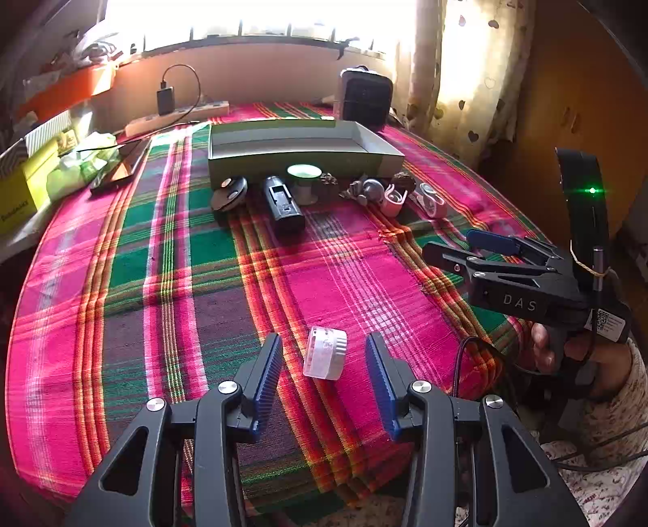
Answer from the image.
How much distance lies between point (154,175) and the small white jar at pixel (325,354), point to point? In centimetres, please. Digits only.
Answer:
31.2
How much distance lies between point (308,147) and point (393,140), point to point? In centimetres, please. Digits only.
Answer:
22.2
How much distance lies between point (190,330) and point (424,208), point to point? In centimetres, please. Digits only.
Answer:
26.8
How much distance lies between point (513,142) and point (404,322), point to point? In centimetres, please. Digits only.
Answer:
113.3
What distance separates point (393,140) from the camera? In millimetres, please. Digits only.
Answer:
455
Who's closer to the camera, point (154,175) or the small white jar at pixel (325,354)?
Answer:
small white jar at pixel (325,354)
